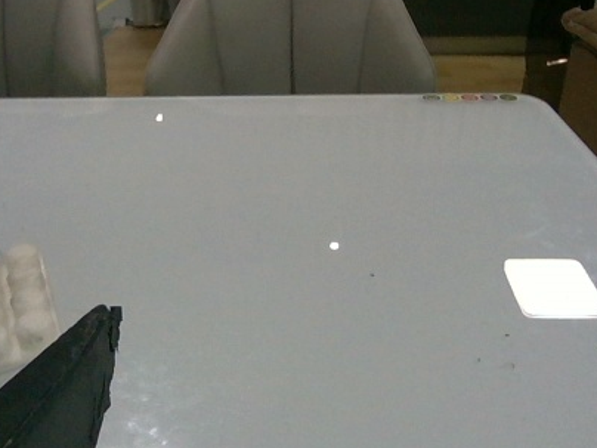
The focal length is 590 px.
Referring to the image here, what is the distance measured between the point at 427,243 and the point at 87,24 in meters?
0.713

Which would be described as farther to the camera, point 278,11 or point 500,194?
point 278,11

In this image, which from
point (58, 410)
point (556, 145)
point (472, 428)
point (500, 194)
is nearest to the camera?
point (58, 410)

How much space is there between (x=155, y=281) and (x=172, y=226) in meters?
0.088

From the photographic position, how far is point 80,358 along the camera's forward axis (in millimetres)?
86

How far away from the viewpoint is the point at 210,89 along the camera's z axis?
0.952 metres

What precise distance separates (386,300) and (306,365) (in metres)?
0.100

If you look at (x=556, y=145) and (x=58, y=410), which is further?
(x=556, y=145)

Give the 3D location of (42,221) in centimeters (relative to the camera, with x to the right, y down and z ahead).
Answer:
(-26.5, -0.3, 60.4)

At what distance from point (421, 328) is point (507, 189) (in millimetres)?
256

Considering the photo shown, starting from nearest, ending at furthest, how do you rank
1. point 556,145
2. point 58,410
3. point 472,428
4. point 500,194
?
point 58,410 < point 472,428 < point 500,194 < point 556,145

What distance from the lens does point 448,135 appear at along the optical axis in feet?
2.540

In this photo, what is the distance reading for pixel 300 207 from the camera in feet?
2.052

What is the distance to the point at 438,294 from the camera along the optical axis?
20.00 inches

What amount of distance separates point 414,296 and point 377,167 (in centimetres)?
23.3

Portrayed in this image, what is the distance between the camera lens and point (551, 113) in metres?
0.827

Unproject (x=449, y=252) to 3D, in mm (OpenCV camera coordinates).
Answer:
(142, 26, 559)

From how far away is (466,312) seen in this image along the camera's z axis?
490 millimetres

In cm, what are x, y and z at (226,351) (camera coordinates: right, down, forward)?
(-5.4, 9.6, 45.3)

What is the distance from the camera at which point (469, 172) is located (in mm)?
689

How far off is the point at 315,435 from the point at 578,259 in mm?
312

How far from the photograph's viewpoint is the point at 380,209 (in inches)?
24.58
